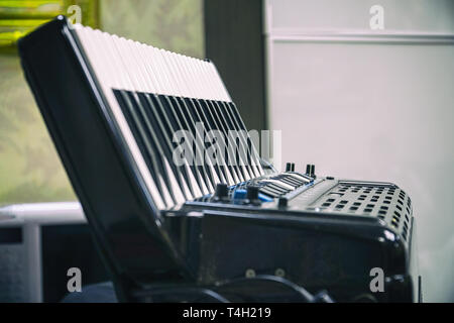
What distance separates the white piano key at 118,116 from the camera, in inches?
around 18.2 inches
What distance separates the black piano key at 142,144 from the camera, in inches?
around 18.8 inches
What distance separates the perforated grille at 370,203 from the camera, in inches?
around 20.6 inches
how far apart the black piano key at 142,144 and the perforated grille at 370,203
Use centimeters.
around 18.1 centimeters
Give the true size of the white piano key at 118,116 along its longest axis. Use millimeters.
around 133 millimeters
